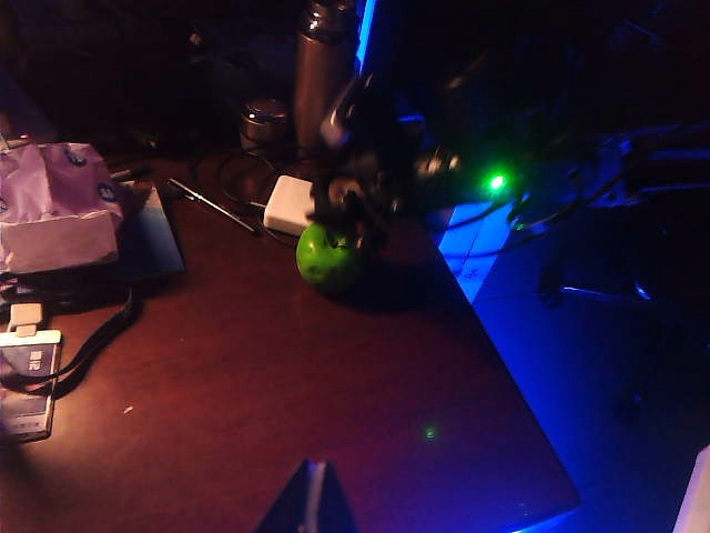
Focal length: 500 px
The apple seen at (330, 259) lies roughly 44 centimetres from the fingertips.
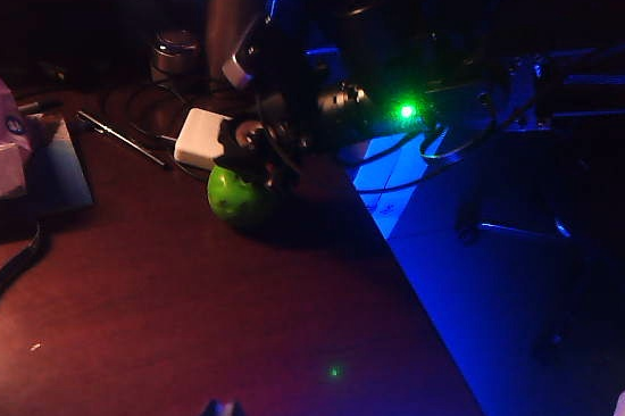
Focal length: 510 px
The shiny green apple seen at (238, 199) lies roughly 44 centimetres from the fingertips.
